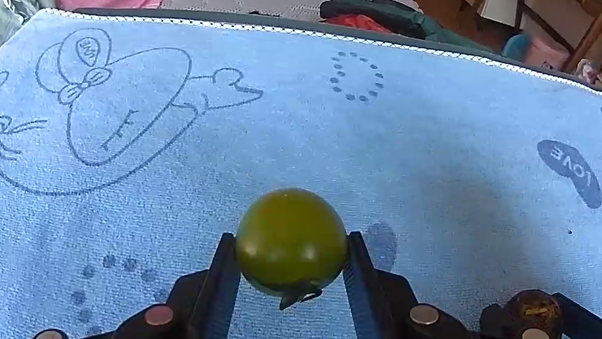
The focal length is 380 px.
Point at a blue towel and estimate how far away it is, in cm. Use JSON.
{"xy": [88, 172], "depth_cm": 19.6}
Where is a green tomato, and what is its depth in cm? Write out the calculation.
Pixel: (289, 236)
Edge pixels: (251, 205), (330, 283)
Apparent size = sqrt((330 - 251)^2 + (283 - 205)^2) = 111 px
True size ≈ 3.3 cm
Depth = focal length * true size / apparent size = 380 * 3.3 / 111 = 11.3 cm
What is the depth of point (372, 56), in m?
0.34
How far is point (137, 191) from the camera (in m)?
0.19
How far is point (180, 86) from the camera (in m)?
0.26
